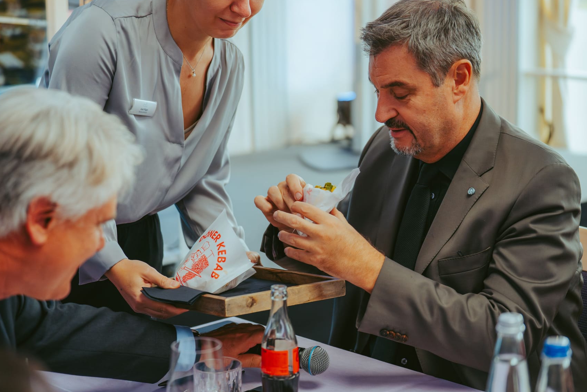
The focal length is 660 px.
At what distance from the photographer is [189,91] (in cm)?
204

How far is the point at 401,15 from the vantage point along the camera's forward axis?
67.4 inches

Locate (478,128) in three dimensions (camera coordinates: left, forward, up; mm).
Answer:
(-498, 1781, 183)

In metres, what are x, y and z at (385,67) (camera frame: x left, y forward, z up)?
(-0.24, 1.74, 0.34)

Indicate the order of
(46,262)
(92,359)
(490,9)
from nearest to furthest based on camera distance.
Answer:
(46,262) → (92,359) → (490,9)

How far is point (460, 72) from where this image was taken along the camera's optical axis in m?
1.74

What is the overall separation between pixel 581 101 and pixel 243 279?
598 centimetres

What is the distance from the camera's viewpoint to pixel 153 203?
6.56 feet

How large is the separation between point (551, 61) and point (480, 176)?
5.52 metres

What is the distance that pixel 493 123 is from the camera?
5.88 feet

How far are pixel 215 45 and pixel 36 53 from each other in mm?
1419

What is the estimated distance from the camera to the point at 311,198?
5.37ft

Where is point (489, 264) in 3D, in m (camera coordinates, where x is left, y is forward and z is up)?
(-0.49, 1.66, -0.17)

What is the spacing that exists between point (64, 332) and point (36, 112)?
26.4 inches

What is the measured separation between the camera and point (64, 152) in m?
0.95

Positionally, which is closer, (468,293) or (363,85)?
(468,293)

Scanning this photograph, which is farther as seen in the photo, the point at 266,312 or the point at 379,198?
the point at 266,312

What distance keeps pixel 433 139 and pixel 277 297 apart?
0.80 metres

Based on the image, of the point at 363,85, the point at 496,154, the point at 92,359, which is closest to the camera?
the point at 92,359

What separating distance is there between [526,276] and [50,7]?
2571mm

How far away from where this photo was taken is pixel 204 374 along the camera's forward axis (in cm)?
111

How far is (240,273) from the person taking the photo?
1.51 m

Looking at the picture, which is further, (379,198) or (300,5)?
(300,5)
